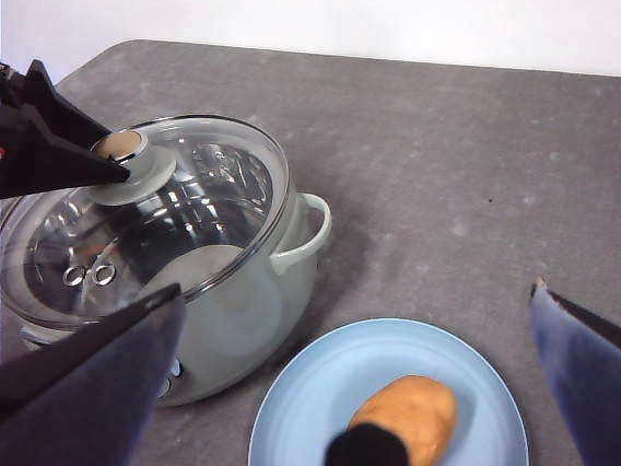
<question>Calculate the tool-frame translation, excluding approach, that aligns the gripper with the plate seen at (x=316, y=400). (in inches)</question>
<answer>left 1, then down 9</answer>
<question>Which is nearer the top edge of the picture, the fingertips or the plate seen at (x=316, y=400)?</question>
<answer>the fingertips</answer>
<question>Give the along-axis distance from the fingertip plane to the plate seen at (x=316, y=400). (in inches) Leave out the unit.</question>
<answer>8</answer>
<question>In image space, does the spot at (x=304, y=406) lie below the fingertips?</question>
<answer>yes</answer>
